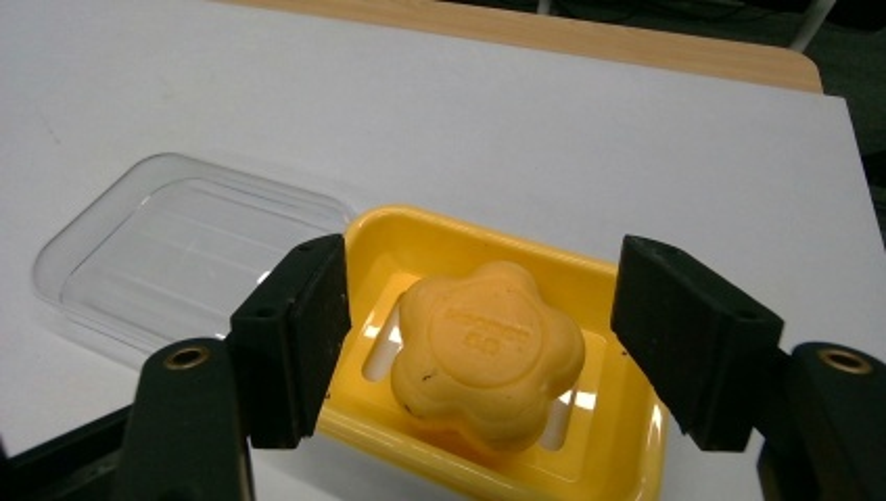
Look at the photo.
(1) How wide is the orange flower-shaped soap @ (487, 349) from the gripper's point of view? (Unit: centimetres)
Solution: 6.1
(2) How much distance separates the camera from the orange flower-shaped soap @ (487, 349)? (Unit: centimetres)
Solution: 14.1
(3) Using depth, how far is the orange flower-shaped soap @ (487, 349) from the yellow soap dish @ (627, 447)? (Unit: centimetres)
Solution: 5.3
